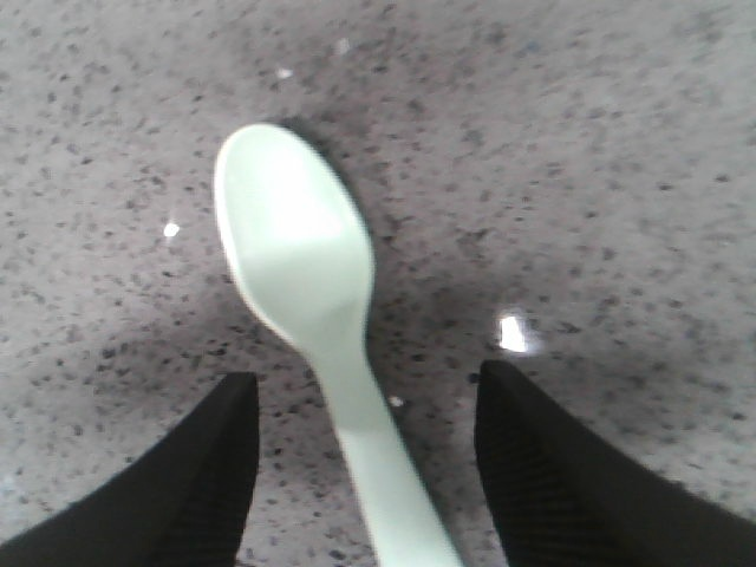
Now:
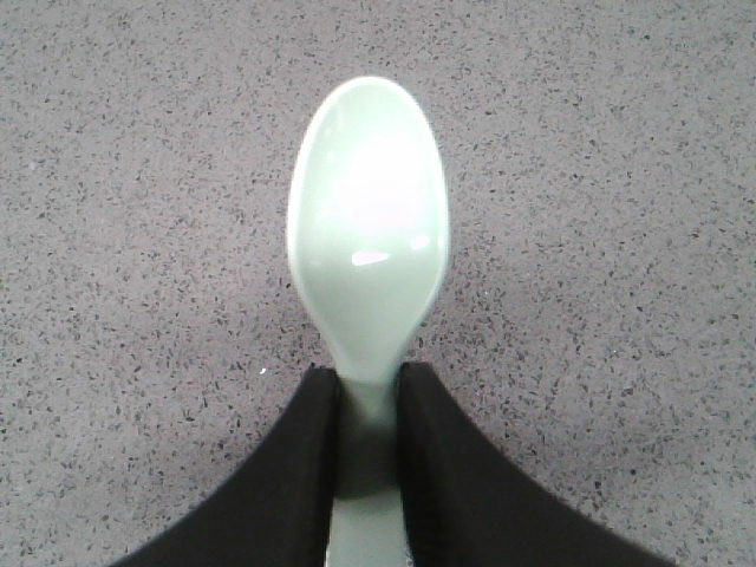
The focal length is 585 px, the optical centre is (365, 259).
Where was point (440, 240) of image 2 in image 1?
moved
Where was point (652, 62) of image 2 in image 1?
[546, 106]
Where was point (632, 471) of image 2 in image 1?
out of view
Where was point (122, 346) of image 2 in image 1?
out of view
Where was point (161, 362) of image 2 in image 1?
out of view
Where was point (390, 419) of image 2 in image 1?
moved
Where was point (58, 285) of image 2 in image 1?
out of view
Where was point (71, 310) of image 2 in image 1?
out of view
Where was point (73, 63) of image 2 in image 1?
out of view
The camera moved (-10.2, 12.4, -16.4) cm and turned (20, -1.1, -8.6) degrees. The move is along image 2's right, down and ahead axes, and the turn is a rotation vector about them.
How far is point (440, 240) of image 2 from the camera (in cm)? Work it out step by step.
Match in image 1: it moved, so can't triangulate
Depth: about 11.4 cm
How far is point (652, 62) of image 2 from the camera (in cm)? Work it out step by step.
Match in image 1: (546, 106)
Lens distortion: small
Corrected for the turn = (546, 106) rotated by (-20, 1.1, 8.6) degrees = (560, 342)
Parallax in y = 342 - 62 = 280 px
Pixels from centre = 342 - 259 = 83 px
Depth = (focal length * move down - pixels from centre * move ahead) / parallax = (585 * 12.4 - 83 * (-16.4)) / 280 = (7254 - (-1361.2)) / 280 = 8615.2 / 280 = 30.8 cm
